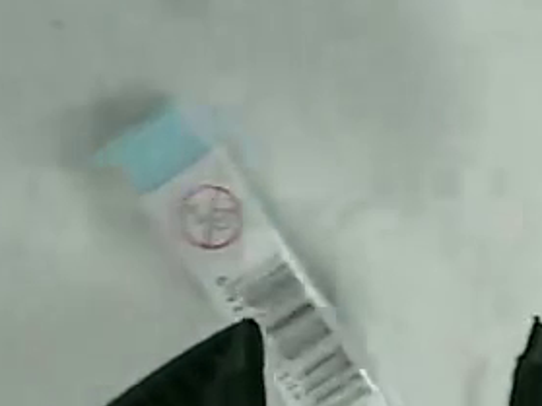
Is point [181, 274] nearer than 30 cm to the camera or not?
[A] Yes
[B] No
[A]
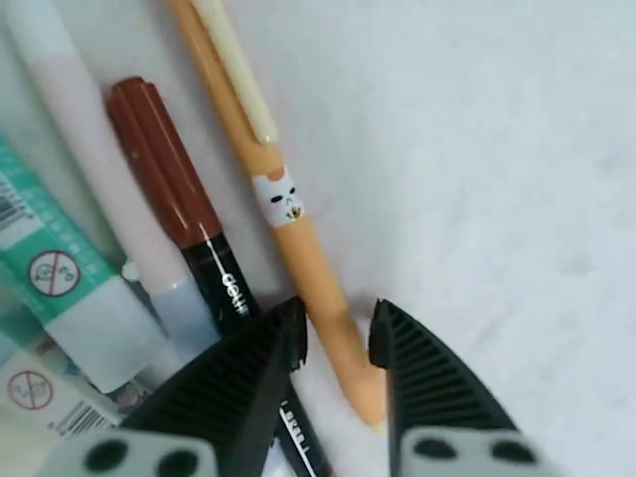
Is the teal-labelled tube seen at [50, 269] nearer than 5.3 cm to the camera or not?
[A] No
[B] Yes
[A]
